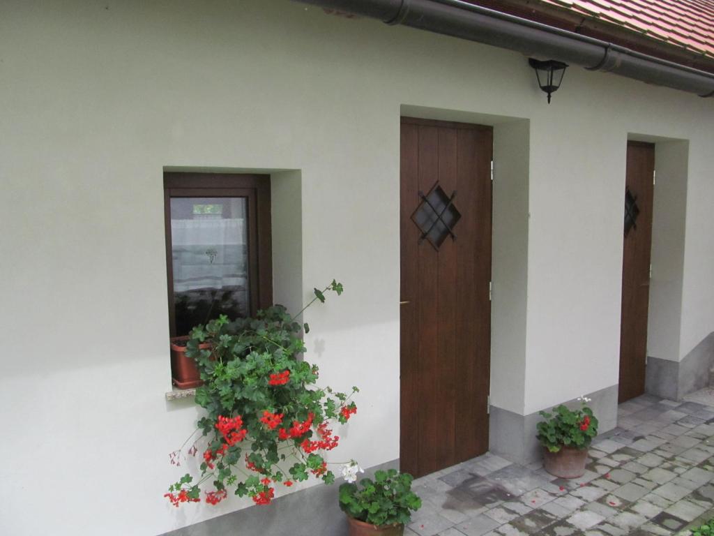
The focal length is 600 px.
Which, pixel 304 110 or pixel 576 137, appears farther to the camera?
pixel 576 137

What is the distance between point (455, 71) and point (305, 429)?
255 cm

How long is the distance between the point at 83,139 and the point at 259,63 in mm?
993

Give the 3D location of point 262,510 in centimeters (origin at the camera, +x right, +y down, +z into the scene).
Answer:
(-54, 138, 338)

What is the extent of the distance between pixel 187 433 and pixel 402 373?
5.85 feet

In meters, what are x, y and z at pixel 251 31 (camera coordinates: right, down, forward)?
(-0.55, -1.24, 3.11)

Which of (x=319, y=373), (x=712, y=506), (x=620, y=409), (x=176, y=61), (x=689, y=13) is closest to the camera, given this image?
(x=176, y=61)

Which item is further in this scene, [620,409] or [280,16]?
[620,409]

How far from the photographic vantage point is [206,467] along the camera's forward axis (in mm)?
3004

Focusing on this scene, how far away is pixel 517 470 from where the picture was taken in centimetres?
471

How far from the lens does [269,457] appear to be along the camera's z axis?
9.93 ft

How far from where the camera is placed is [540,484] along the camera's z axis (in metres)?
4.50

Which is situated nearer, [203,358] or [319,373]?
[203,358]

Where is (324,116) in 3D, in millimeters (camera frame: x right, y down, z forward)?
(-186, -872, 3424)

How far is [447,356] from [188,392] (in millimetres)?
2264

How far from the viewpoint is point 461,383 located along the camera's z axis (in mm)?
4777

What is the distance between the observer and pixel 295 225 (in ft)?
11.3

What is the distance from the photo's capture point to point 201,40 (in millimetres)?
2957

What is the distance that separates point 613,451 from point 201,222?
399 cm

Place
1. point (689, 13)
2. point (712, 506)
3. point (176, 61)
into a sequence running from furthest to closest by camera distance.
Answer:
point (689, 13) > point (712, 506) > point (176, 61)

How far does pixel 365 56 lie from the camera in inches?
140

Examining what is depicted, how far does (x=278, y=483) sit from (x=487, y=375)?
2.19 m

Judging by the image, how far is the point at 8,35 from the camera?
8.13 ft
